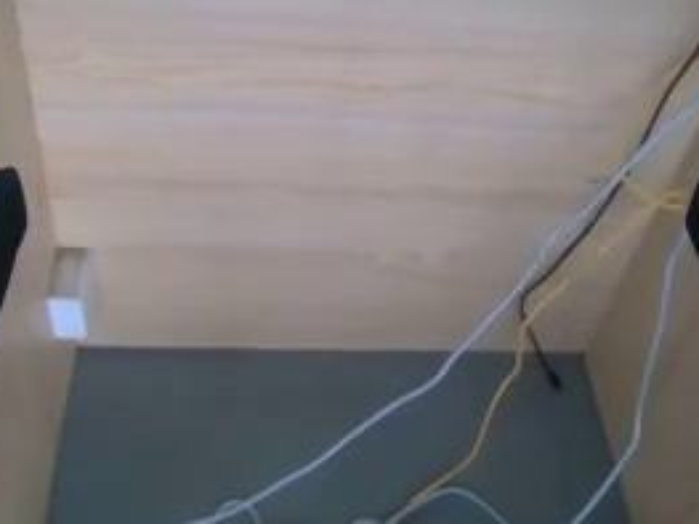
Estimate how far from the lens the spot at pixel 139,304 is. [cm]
114.3
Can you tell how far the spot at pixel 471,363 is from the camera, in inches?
49.0
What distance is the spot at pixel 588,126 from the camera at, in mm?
988
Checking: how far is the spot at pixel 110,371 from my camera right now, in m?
1.171
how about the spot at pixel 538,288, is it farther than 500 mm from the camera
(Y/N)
Y
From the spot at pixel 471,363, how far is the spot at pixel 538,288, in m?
0.149
